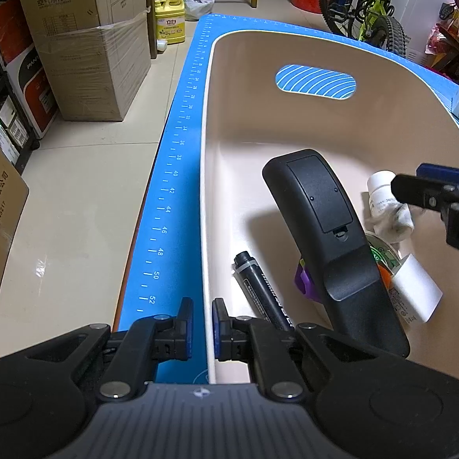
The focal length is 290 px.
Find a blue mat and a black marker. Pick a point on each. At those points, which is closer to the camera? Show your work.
Blue mat: at (178, 155), depth ~ 27.5 cm
Black marker: at (261, 288), depth ~ 20.5 cm
Depths: 20.5 < 27.5
Closer: black marker
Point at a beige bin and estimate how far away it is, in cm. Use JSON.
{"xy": [280, 45], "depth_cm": 19.9}
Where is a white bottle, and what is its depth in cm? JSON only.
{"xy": [386, 202], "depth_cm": 22.3}
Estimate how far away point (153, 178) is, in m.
0.262
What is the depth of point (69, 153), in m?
0.879
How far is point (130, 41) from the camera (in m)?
0.801
